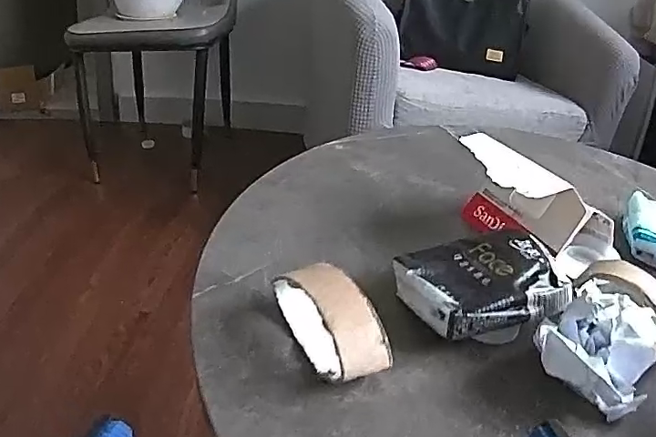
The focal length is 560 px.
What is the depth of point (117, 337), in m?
0.97
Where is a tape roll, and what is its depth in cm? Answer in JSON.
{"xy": [335, 320], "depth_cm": 20.7}
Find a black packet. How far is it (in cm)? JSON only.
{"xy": [467, 284], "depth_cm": 23.8}
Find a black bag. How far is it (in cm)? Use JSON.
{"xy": [463, 25], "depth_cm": 125.8}
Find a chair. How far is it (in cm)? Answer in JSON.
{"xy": [160, 32], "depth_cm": 120.5}
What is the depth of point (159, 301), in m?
1.06
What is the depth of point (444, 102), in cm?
105.8
